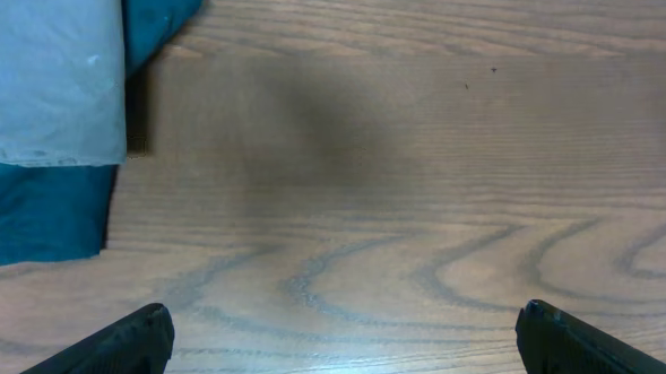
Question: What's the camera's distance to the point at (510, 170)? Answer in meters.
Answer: About 0.344 meters.

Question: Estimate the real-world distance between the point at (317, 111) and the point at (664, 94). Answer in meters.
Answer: About 0.378 meters.

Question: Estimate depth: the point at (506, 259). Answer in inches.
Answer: About 12.7 inches.

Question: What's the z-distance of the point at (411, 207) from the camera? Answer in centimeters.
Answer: About 32.7 centimeters.

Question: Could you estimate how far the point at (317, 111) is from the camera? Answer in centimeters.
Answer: About 34.3 centimeters.

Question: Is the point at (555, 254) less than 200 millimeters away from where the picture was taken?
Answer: No.

